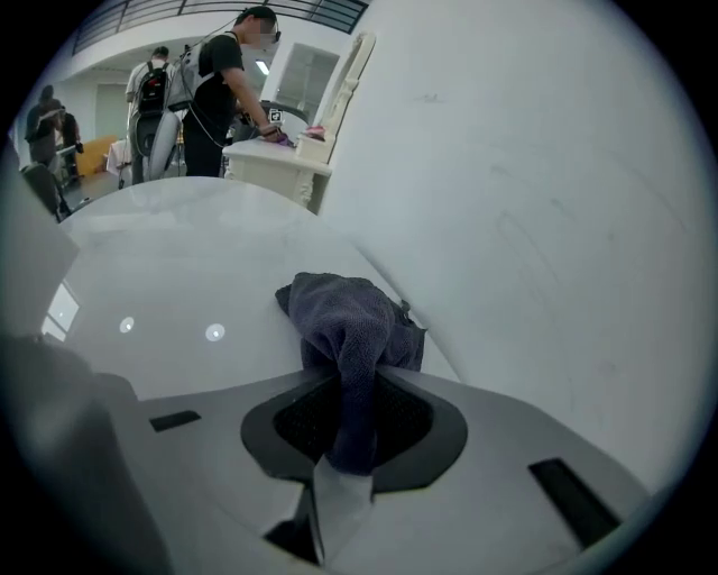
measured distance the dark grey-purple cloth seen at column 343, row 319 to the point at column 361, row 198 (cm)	32.6
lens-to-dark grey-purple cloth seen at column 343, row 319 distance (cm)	10.0
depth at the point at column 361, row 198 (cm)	34.9
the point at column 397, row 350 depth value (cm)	11.3
